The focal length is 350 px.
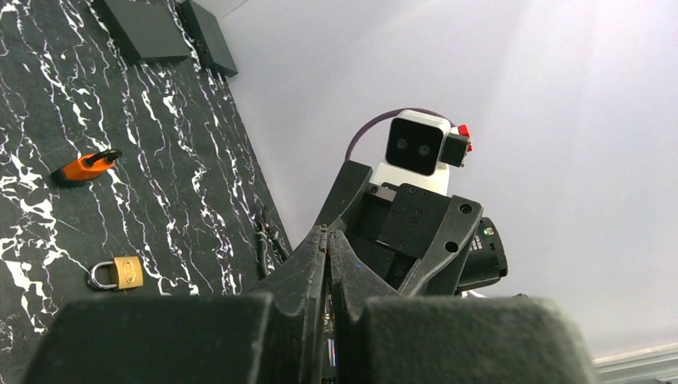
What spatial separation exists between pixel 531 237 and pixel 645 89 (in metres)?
0.33

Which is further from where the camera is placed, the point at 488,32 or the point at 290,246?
the point at 290,246

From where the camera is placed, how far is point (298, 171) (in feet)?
2.73

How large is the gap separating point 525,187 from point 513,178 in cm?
2.8

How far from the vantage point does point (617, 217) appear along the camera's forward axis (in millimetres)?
645

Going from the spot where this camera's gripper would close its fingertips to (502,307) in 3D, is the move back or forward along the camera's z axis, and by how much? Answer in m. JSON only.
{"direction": "back", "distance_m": 0.116}

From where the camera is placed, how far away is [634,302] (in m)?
0.65

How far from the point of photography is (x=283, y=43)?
0.82m

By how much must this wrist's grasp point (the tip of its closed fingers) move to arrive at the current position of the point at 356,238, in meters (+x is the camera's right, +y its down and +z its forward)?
(0.018, 0.011, 0.086)

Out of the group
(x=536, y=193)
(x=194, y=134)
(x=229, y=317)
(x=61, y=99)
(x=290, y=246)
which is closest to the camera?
(x=229, y=317)

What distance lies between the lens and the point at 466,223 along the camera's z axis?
8.54 inches

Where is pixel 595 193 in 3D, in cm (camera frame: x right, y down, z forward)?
(50.2, -0.4, 65.3)

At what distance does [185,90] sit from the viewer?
0.66m

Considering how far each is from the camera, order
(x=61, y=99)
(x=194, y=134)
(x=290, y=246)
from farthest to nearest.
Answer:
(x=290, y=246) > (x=194, y=134) > (x=61, y=99)

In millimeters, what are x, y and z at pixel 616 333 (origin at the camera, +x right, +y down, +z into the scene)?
(551, 267, 662)

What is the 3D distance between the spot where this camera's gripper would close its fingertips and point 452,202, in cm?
11.5

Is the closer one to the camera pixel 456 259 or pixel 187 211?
pixel 456 259

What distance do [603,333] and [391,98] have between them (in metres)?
0.63

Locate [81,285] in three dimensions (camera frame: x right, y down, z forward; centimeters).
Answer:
(-26.0, 9.3, 35.4)

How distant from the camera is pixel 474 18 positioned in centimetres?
69.1

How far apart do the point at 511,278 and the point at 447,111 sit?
1.213 ft

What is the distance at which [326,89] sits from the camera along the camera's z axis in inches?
31.40

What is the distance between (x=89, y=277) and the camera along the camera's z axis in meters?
0.36

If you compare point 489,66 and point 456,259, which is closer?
point 456,259

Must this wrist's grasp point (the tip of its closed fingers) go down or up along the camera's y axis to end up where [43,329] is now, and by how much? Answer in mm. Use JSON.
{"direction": "down", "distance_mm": 104}

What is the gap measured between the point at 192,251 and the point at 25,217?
21.4cm

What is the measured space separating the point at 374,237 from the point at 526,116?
0.59 m
